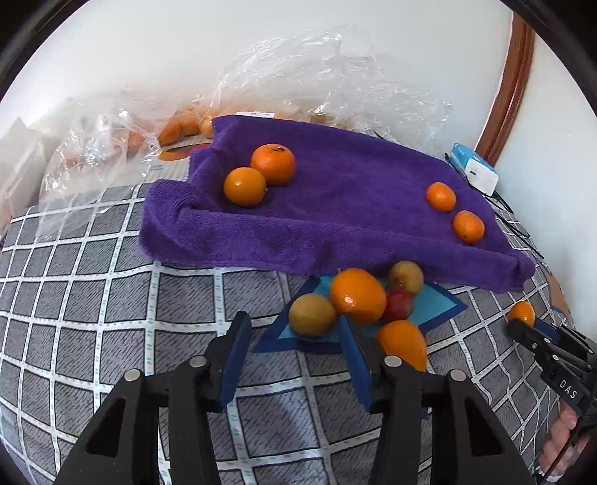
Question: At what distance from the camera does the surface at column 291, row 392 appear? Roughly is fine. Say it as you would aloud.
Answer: One hundred two millimetres

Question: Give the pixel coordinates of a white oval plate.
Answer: Not in frame

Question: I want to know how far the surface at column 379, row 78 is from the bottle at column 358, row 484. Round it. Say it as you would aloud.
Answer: Not in view

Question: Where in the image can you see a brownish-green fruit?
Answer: column 312, row 314

